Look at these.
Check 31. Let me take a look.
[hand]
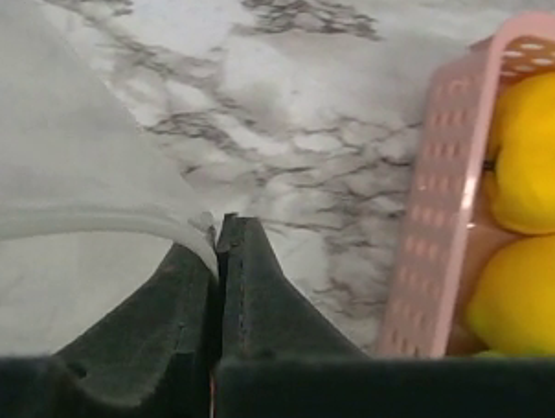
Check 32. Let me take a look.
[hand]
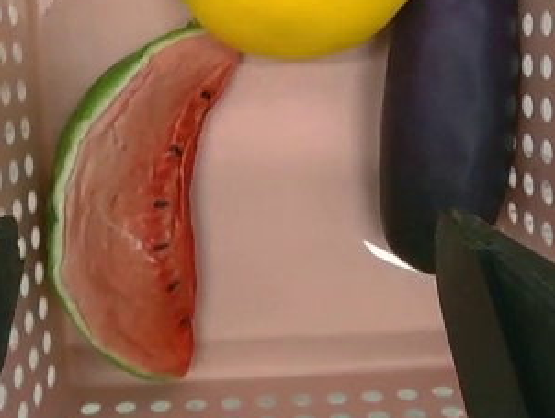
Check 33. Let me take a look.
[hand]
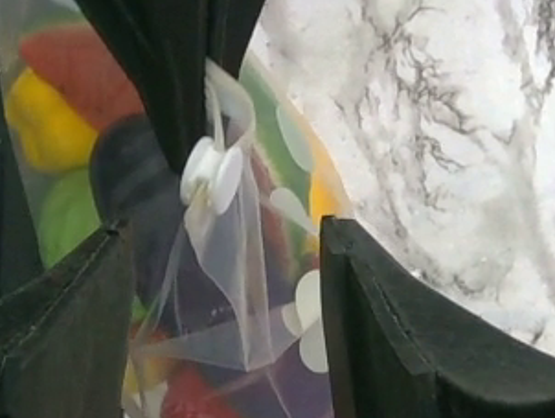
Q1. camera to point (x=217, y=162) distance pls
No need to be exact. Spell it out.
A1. One hundred sixty-nine millimetres

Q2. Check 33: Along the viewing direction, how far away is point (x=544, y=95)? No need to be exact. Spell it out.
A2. Four hundred seventy-nine millimetres

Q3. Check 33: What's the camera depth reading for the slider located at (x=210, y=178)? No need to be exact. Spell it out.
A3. One hundred sixty-eight millimetres

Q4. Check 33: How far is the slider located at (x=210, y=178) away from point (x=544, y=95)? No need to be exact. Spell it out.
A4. Three hundred seventy-three millimetres

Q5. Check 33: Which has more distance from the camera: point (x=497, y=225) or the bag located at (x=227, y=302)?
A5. Point (x=497, y=225)

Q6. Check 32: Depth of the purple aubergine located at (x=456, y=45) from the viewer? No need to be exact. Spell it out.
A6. Two hundred fifty-six millimetres

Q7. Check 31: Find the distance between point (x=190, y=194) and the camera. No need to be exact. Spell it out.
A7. Three hundred forty-six millimetres

